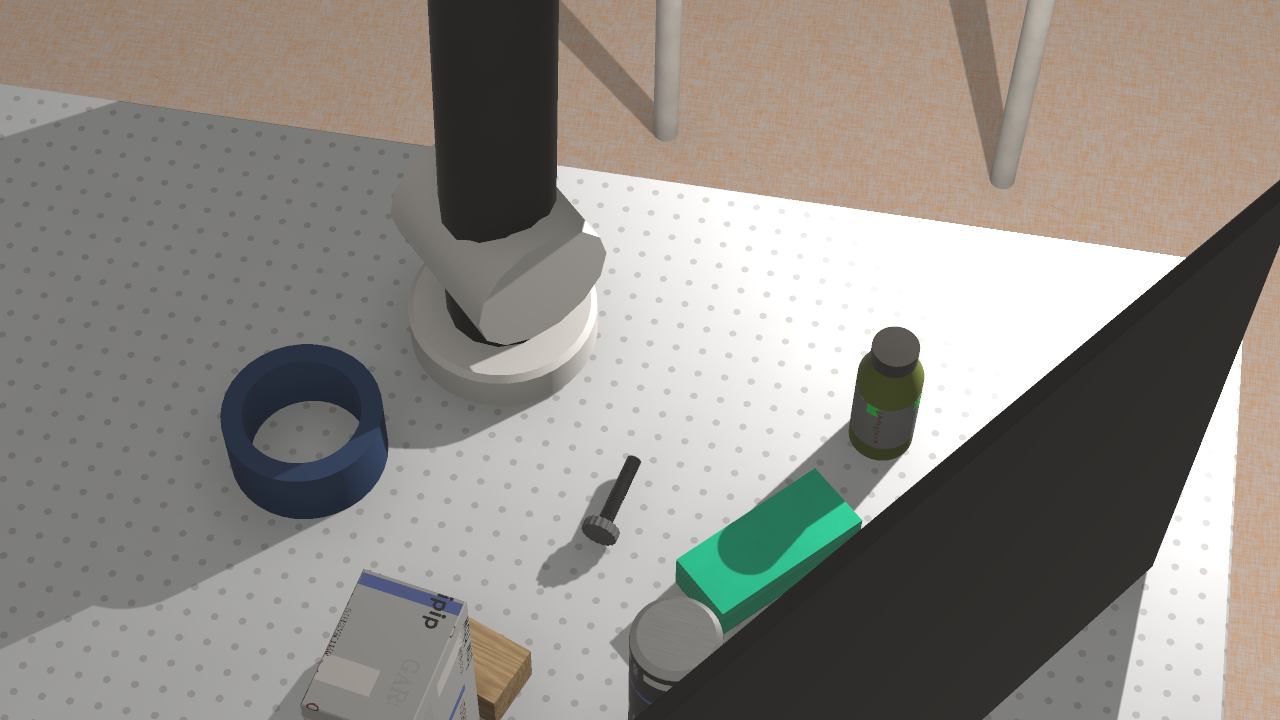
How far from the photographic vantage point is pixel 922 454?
1.581m

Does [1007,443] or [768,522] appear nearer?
[1007,443]

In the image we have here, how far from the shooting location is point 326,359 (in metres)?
1.560

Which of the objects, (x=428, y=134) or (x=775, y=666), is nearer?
(x=775, y=666)

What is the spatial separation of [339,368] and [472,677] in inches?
10.21

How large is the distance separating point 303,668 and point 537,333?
25.8 cm

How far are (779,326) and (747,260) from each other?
0.058 meters

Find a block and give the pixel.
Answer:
[767, 550]

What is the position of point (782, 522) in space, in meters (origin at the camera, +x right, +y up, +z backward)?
(0.089, -0.102, -1.518)

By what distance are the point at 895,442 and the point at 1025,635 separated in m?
0.316

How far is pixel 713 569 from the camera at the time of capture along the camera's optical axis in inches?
59.03

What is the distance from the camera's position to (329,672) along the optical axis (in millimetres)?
1295

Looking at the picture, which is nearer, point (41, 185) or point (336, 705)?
point (336, 705)

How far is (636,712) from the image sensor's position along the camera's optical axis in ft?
4.628

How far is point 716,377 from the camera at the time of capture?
1.612 metres

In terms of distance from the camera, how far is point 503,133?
1399 millimetres

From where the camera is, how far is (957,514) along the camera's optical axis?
3.359ft

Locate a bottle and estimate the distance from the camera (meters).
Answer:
(887, 395), 1.515 meters

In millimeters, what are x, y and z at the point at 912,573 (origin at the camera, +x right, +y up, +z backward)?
(116, -91, -1034)
